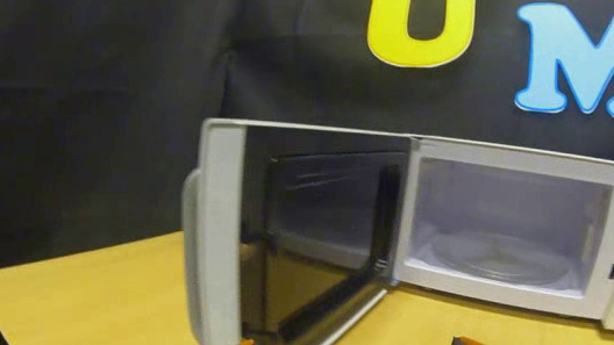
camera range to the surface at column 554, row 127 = 65 centimetres
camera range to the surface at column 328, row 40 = 96 centimetres
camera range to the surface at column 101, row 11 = 77 centimetres
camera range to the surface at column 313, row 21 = 98 centimetres
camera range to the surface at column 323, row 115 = 96 centimetres
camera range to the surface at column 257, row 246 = 22 centimetres
